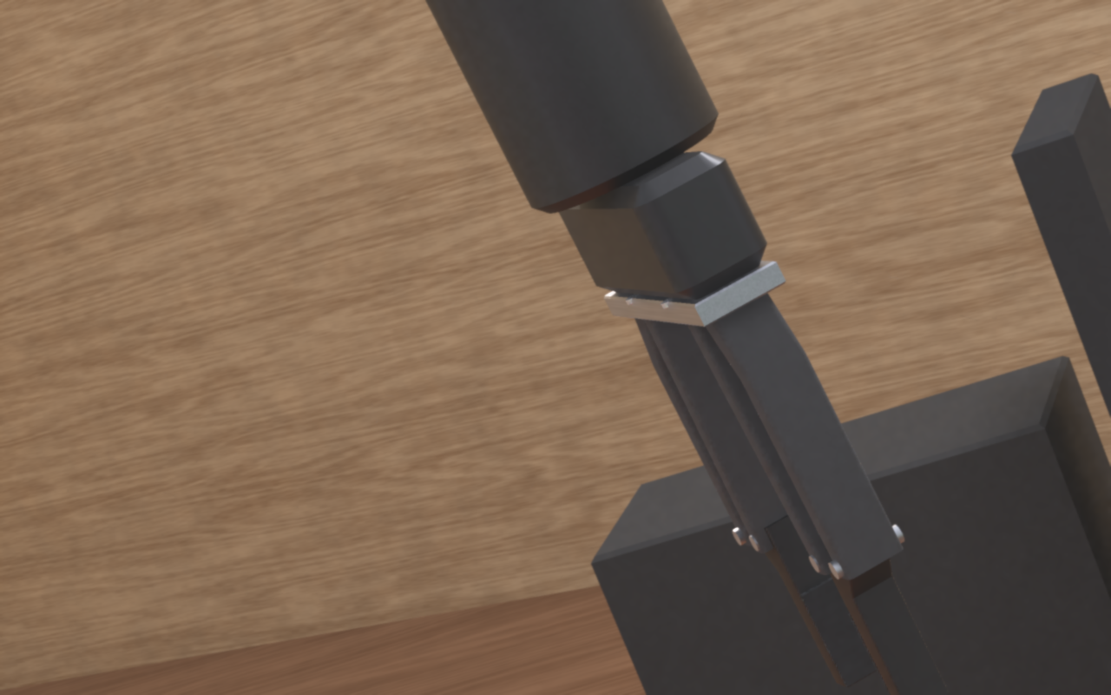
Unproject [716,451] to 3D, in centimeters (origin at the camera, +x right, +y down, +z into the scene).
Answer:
(4.1, 2.7, 80.6)

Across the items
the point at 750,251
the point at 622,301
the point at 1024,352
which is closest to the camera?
the point at 750,251

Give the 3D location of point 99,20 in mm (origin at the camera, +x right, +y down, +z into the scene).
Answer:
(-561, -402, 3869)

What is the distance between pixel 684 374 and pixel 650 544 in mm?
1764

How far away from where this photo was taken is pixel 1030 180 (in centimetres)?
228.5

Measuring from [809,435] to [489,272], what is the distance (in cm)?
296.9

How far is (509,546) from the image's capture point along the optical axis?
12.678 ft

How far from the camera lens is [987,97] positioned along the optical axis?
327.2 centimetres

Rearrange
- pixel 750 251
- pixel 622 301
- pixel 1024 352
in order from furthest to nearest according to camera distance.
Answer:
pixel 1024 352, pixel 622 301, pixel 750 251

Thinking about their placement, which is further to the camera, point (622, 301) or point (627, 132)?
point (622, 301)

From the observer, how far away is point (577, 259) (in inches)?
143.04

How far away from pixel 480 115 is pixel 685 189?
2.899 meters

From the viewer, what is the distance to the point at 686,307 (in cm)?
74.4

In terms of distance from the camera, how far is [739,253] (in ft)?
2.425

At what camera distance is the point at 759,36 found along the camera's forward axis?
3.386 meters

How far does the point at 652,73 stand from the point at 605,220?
40 millimetres

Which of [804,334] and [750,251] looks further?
[804,334]

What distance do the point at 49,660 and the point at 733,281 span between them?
12.314 feet

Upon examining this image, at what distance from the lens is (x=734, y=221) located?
739mm

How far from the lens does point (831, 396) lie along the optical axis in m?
3.525

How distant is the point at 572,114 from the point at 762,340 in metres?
0.071

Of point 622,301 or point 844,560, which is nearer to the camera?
point 844,560

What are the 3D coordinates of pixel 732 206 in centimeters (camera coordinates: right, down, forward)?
(4.2, -3.3, 73.9)
